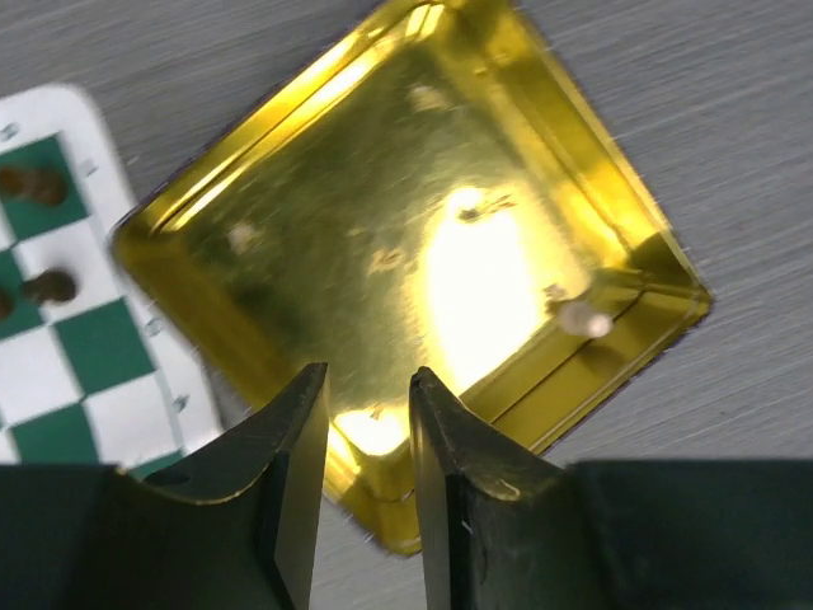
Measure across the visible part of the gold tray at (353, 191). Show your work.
True span ≈ 17.3 cm
Edges: (249, 404), (599, 119)
Span in pixels = sqrt((599 - 249)^2 + (404 - 119)^2) = 451 px
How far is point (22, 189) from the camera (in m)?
0.228
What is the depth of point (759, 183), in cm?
26.5
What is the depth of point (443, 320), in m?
0.258
